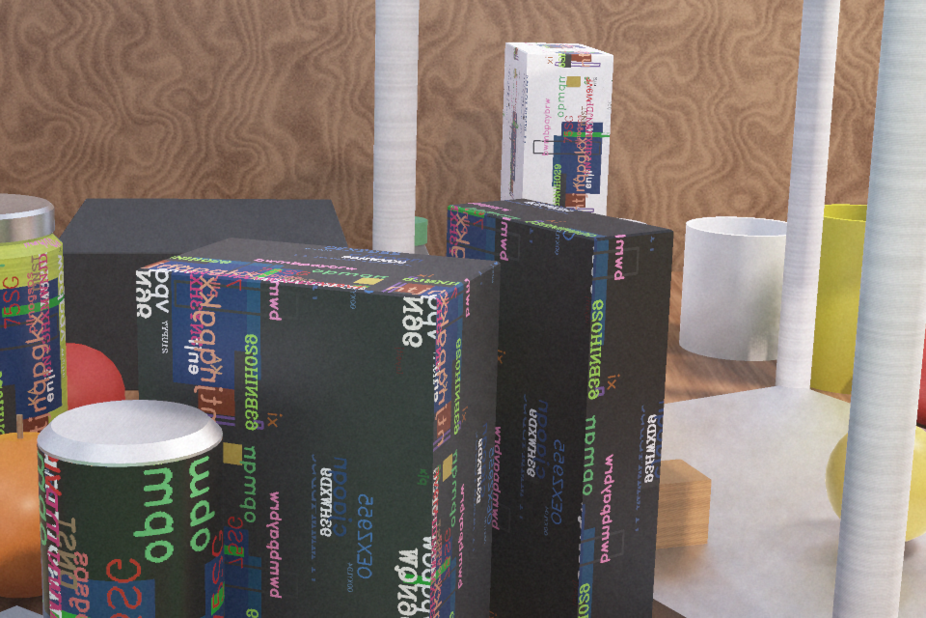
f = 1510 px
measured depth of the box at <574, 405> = 559 millimeters
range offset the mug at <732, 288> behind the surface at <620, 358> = 503 millimeters
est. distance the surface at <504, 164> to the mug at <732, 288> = 227 millimeters
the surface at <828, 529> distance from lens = 714 millimeters
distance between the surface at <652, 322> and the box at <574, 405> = 43 millimeters
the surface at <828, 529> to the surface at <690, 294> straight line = 391 millimeters
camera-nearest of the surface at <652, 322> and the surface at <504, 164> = The surface at <652, 322>
